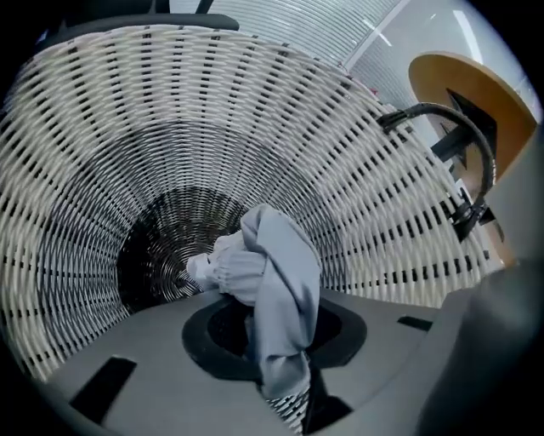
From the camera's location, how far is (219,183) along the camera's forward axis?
0.793ft

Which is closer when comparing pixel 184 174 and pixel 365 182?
pixel 365 182

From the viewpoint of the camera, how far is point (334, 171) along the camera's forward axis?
141 mm

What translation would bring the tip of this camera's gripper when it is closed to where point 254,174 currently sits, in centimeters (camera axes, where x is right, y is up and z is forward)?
(-3.7, 12.9, 9.6)

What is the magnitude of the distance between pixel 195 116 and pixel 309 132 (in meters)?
0.159

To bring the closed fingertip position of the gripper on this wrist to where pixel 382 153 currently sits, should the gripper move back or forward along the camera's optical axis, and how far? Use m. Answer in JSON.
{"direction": "back", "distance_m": 0.019}

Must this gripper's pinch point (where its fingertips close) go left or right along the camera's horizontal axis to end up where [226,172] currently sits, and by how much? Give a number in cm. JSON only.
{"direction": "left", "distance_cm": 9.2}

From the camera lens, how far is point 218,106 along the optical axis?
0.131m

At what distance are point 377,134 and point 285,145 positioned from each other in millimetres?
108

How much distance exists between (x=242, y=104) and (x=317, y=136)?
0.103 m

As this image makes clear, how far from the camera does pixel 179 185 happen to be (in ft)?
0.707

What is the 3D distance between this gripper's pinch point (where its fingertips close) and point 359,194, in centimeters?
12.7

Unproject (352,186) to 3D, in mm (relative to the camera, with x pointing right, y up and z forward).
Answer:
(95, 39, 134)

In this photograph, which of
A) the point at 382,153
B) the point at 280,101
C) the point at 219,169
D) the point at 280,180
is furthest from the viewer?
the point at 219,169

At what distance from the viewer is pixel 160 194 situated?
0.194 m

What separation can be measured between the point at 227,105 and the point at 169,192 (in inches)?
7.40

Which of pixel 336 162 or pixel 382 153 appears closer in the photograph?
pixel 382 153

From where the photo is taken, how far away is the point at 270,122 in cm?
13.9

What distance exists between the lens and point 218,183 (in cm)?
24.2

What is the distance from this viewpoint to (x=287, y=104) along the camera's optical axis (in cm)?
11.6

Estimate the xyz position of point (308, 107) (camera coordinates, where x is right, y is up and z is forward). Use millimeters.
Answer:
(39, 121, 110)

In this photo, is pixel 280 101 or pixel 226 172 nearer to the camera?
pixel 280 101

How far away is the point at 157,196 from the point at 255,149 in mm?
200

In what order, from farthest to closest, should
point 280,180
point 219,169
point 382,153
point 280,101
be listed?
1. point 219,169
2. point 280,180
3. point 280,101
4. point 382,153

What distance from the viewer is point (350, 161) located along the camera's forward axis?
4.91 inches

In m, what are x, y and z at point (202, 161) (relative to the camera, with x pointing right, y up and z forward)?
(-0.126, 0.106, 0.204)

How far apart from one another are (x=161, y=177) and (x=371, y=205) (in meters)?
0.312
